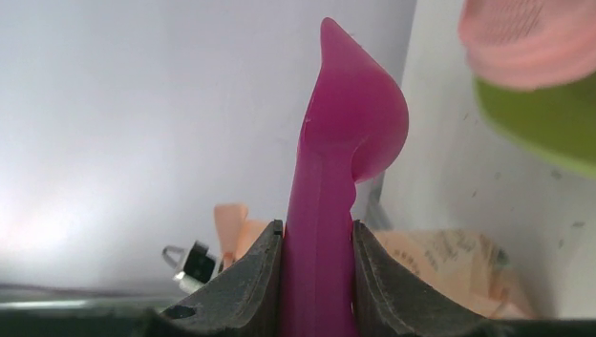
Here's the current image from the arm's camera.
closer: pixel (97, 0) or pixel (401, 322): pixel (401, 322)
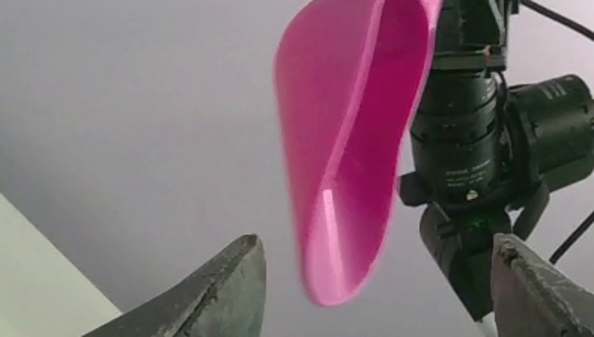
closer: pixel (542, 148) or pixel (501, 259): pixel (501, 259)
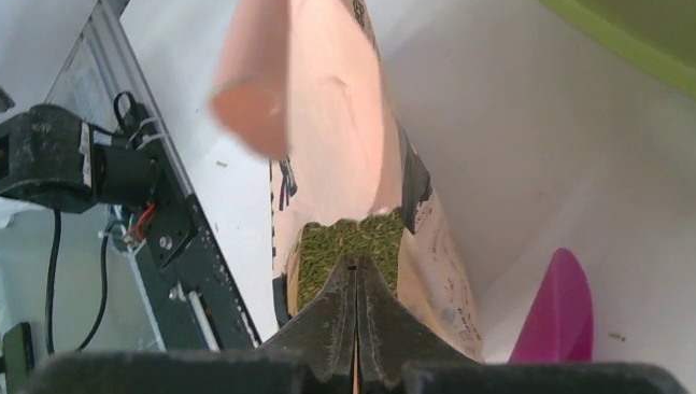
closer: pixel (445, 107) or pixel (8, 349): pixel (445, 107)
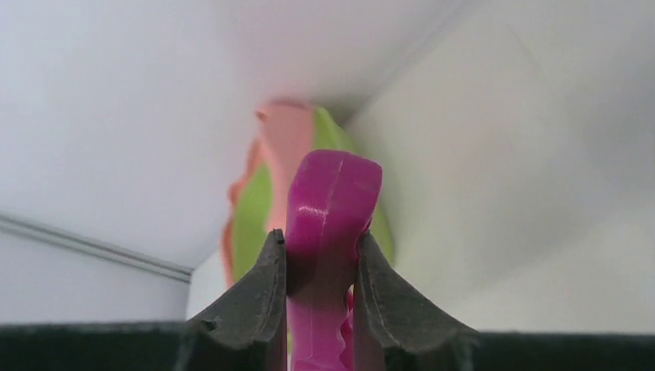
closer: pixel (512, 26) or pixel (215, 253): pixel (512, 26)
